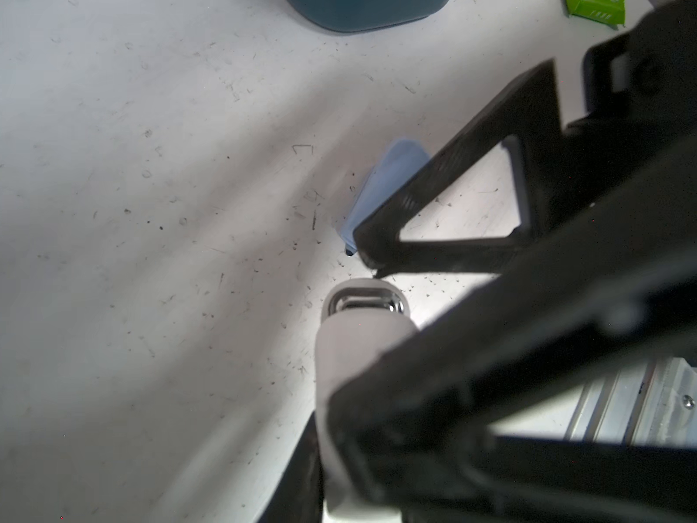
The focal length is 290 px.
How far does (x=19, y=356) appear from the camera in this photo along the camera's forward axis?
128mm

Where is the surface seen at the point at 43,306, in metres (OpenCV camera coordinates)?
(-0.131, 0.018, 0.133)

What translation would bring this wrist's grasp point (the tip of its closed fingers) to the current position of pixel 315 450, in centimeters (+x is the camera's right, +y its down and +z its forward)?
(-1.2, -0.4, -1.9)

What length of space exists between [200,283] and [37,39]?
0.464 feet

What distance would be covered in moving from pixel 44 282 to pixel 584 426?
1.025 feet

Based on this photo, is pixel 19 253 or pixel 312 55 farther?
pixel 312 55

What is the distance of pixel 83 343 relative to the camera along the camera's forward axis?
134 millimetres

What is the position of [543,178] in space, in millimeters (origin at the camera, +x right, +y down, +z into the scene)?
(65, -26, 94)

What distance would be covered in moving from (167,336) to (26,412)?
54 millimetres

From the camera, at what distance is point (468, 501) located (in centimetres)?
3.5

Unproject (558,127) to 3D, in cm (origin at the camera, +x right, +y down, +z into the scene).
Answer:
(6.7, -4.0, 9.0)

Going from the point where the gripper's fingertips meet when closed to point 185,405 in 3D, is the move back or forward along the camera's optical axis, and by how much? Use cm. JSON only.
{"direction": "forward", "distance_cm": 4.4}

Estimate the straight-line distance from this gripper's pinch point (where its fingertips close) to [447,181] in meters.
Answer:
0.079

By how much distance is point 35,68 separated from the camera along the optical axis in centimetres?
15.0

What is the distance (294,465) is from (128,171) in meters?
0.153

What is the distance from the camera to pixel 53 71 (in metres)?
0.152

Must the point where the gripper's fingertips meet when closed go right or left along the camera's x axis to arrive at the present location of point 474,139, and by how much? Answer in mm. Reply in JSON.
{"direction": "right", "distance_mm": 36}

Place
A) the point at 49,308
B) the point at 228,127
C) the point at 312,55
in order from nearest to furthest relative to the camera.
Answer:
the point at 49,308, the point at 228,127, the point at 312,55

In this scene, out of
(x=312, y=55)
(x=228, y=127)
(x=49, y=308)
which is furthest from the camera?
(x=312, y=55)

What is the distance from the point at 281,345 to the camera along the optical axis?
154 mm

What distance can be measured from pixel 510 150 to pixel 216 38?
18.0 centimetres

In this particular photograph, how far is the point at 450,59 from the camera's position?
224 mm

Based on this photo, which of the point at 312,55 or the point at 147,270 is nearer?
the point at 147,270

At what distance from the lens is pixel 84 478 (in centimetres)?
12.6

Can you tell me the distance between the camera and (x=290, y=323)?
0.157m

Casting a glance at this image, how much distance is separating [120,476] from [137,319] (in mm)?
60

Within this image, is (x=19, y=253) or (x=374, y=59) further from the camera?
(x=374, y=59)
